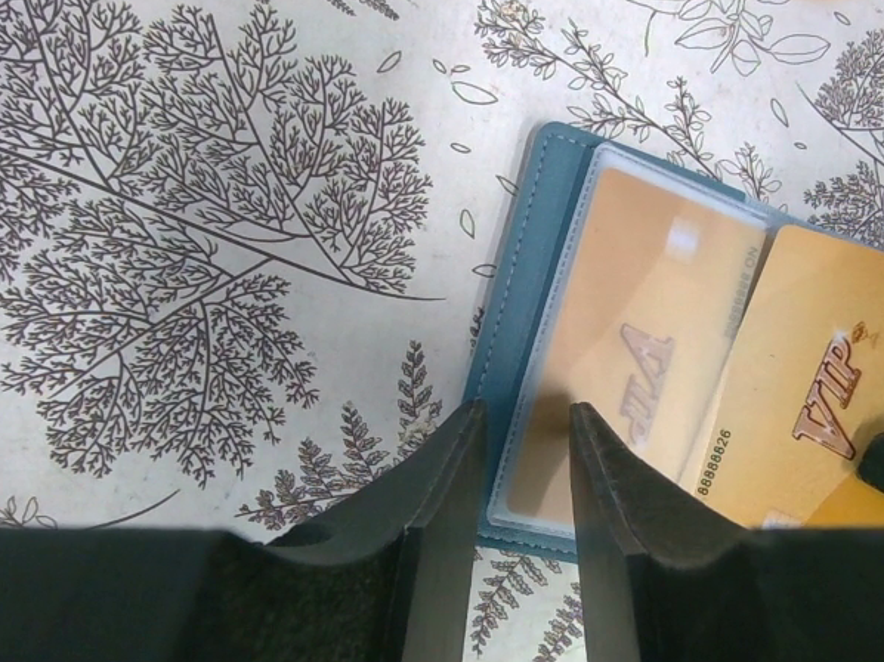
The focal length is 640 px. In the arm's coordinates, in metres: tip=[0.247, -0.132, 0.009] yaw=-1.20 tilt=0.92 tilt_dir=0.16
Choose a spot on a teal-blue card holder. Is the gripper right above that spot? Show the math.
Teal-blue card holder: at (515, 315)
Spot straight below the gripper: (525, 414)
Gap right in the picture ≈ -0.003 m
Gap up in the picture ≈ 0.024 m
Picture right, in the arm's axes = (cos(yaw), sin(yaw)) = (cos(-1.20), sin(-1.20)) = (0.362, -0.932)
Picture up, in the arm's axes = (-sin(yaw), cos(yaw)) = (0.932, 0.362)
Move = gap right × picture right + gap up × picture up = -0.003 × (0.362, -0.932) + 0.024 × (0.932, 0.362) = (0.021, 0.011) m
New position = tip + move = (0.247, -0.132) + (0.021, 0.011) = (0.268, -0.121) m
Length of the move = √(0.021² + 0.011²) = 0.024 m
Lined up (within 0.02 m)? 0.024 ≥ 0.02, so no
